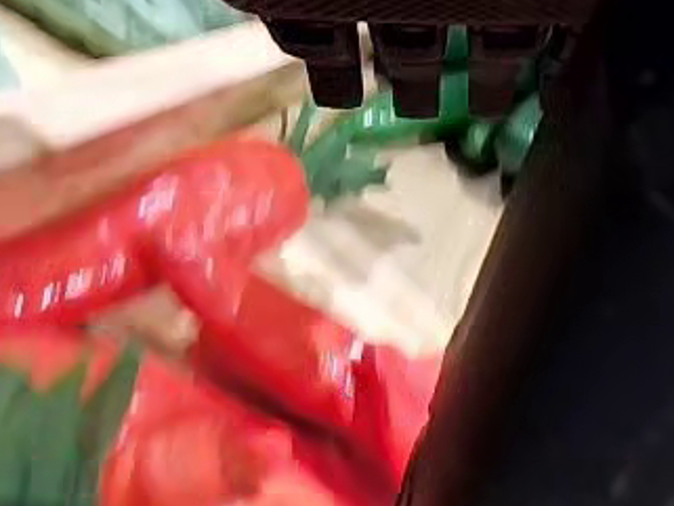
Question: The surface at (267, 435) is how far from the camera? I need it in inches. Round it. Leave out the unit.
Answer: 6

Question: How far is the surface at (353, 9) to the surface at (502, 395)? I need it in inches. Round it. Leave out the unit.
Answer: 2

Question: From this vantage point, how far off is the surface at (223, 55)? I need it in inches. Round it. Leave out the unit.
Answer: 8

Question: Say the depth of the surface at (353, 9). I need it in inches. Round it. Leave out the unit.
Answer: 3

